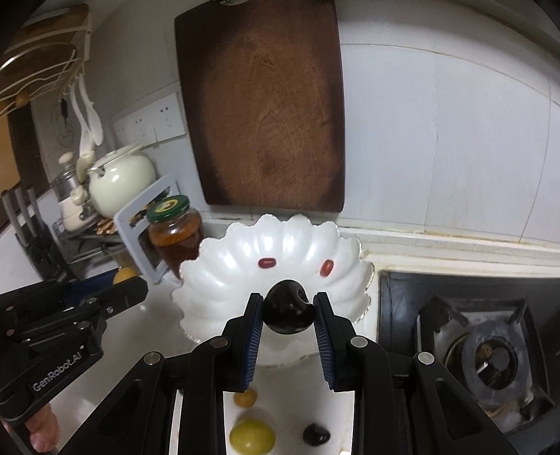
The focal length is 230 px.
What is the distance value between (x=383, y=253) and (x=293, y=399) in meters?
0.297

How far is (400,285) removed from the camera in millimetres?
323

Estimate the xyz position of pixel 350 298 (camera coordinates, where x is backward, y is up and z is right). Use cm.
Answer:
(-29.2, -9.8, 9.7)

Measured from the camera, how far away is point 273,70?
0.267 metres

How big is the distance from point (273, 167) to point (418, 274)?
0.990ft

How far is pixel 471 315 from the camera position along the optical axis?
0.743ft

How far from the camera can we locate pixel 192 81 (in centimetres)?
30.6

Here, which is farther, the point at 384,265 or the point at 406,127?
the point at 384,265

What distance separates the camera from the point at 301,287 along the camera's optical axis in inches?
4.69

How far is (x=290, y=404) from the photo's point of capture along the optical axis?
0.205 m

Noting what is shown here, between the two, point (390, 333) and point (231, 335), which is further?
point (390, 333)

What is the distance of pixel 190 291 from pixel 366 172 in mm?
333

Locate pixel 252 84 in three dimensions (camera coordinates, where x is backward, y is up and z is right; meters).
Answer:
(-0.288, 0.211, -0.043)

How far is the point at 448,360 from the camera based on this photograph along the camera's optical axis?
19.1 centimetres

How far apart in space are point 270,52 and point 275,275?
1.160ft

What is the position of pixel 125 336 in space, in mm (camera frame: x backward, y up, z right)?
(-300, -189, -277)

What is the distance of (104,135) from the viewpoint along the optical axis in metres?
0.466

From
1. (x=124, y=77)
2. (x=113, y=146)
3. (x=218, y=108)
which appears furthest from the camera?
(x=113, y=146)

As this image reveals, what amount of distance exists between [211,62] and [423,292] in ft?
1.633

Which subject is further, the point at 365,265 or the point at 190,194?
the point at 190,194

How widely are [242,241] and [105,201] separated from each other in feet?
0.957

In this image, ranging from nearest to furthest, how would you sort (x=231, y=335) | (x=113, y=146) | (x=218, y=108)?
(x=231, y=335) < (x=218, y=108) < (x=113, y=146)

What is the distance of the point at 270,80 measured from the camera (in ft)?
0.908
